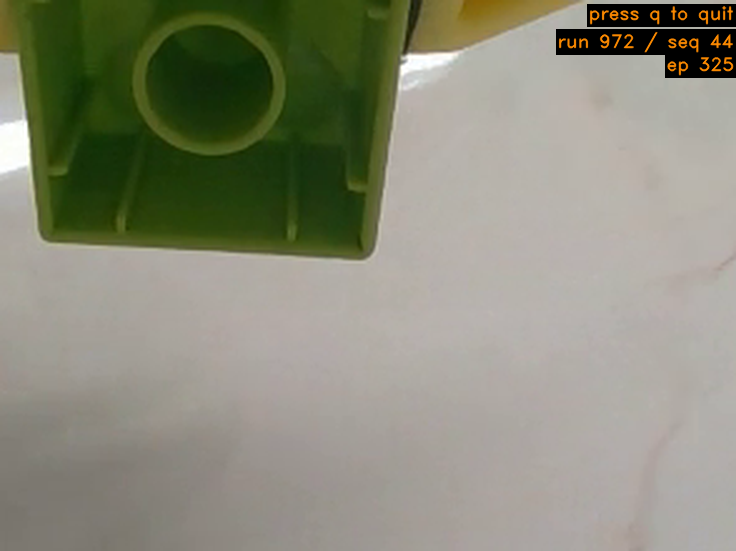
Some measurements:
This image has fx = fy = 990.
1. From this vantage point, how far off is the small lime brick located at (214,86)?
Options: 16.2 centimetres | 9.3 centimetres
9.3 centimetres
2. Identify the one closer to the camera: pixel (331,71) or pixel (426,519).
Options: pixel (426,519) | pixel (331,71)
pixel (331,71)
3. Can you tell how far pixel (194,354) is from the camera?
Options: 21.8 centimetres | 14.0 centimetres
14.0 centimetres
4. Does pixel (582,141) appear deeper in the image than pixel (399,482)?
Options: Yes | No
Yes
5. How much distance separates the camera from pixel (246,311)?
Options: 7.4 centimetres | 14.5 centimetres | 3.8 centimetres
14.5 centimetres
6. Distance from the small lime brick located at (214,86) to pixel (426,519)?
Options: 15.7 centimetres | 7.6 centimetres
7.6 centimetres
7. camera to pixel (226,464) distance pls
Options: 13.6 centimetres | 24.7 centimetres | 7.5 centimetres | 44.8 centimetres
13.6 centimetres
